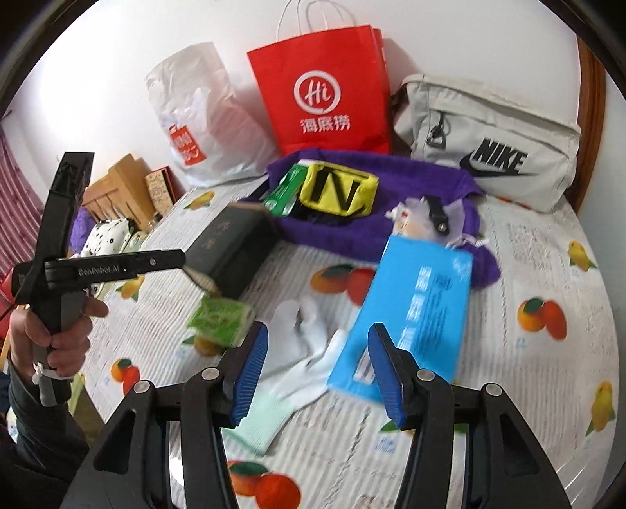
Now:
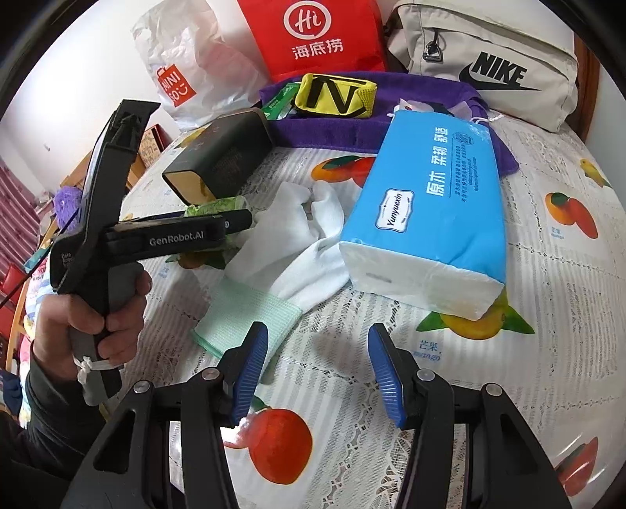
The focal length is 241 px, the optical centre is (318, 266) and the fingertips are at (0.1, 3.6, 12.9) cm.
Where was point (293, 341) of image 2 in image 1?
[289, 429]
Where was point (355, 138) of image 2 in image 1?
[352, 249]
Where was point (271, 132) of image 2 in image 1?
[276, 228]
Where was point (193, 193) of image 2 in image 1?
[207, 289]
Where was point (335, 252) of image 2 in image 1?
[320, 366]
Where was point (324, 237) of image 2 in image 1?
[311, 353]
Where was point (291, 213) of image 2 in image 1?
[284, 335]
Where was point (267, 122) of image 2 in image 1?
[273, 220]
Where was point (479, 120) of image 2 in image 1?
[466, 241]
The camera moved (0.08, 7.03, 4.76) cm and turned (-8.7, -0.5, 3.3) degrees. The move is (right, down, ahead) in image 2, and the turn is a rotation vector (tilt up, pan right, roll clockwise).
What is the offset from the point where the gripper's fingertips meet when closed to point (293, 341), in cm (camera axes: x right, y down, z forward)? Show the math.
Match in image 1: (289, 429)
Lens distortion: too large to triangulate
Depth ~ 15.1 cm
Right of the camera ~ -1.6 cm
Down from the camera ~ 4.9 cm
From the fingertips = (right, down, depth) - fingertips = (-1.6, 4.9, 15.1) - (0.1, 3.6, 12.9) = (-1.7, 1.3, 2.2) cm
Between the fingers? no
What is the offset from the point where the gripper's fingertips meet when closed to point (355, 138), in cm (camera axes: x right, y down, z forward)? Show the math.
Match in image 1: (352, 249)
Lens distortion: too large to triangulate
Depth ~ 22.7 cm
Right of the camera ~ 3.9 cm
Down from the camera ~ -13.5 cm
From the fingertips = (right, down, depth) - fingertips = (3.9, -13.5, 22.7) - (0.1, 3.6, 12.9) = (3.8, -17.1, 9.8) cm
Between the fingers? no
